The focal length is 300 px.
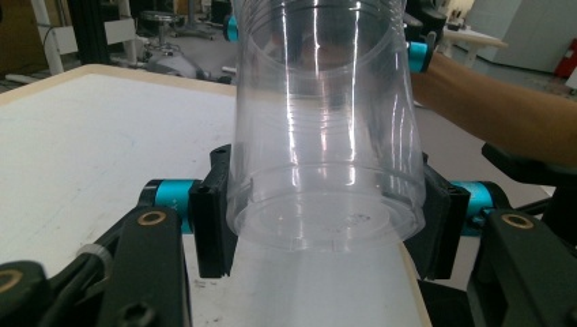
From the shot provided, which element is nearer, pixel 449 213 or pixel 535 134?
pixel 449 213

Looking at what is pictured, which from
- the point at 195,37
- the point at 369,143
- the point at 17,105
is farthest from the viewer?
the point at 195,37

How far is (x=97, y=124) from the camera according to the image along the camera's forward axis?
0.39 m

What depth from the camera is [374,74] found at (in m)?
0.08

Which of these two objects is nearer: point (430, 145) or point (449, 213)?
point (449, 213)

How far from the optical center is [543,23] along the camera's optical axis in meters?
3.95

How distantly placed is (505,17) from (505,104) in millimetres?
4857

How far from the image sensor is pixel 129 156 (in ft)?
1.11

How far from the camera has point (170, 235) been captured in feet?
0.21

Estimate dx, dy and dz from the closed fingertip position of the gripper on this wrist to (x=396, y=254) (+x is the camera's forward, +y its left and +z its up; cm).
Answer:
(15.6, -8.9, -7.5)

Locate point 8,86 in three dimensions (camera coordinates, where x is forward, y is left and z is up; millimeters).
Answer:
(1862, 1774, 488)

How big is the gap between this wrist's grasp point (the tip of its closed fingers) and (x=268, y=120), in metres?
0.04

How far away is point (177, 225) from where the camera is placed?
0.07 meters

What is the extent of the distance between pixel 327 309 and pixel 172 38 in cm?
385.3

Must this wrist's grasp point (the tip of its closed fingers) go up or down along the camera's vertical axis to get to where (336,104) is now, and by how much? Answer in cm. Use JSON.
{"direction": "up", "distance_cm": 2.3}

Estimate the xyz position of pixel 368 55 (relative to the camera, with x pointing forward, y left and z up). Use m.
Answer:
(0.082, -0.022, 0.030)

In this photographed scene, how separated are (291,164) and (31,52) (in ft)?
9.33

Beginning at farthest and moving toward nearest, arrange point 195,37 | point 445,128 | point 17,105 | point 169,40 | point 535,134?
point 195,37, point 169,40, point 445,128, point 17,105, point 535,134

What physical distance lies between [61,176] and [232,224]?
295 millimetres

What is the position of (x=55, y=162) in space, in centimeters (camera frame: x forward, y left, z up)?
(30.6, 24.4, 0.1)

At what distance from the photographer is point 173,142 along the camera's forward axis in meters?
0.38

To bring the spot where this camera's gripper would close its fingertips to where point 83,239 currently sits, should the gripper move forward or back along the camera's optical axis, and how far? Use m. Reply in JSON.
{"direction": "forward", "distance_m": 0.118}

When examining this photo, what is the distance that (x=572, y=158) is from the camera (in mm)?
328

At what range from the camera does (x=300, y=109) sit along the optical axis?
0.08 meters

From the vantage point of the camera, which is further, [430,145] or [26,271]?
[430,145]

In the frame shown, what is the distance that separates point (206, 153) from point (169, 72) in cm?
172.8

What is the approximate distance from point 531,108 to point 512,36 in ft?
16.40
